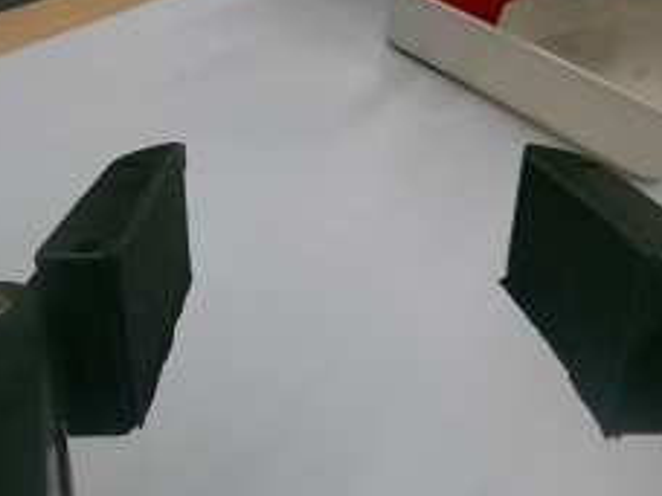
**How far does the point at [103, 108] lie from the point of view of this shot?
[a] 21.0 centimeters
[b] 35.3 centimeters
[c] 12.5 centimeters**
[b]

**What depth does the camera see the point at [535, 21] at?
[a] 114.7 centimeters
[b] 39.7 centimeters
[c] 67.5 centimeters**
[b]

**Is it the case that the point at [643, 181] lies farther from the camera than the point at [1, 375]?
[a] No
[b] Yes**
[b]

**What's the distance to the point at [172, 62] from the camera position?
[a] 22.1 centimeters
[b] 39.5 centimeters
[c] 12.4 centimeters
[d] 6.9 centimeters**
[b]

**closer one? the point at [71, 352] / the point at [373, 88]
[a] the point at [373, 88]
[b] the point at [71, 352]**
[b]

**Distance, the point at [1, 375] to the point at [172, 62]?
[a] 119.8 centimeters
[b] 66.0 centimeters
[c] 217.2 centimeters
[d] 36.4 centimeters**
[d]

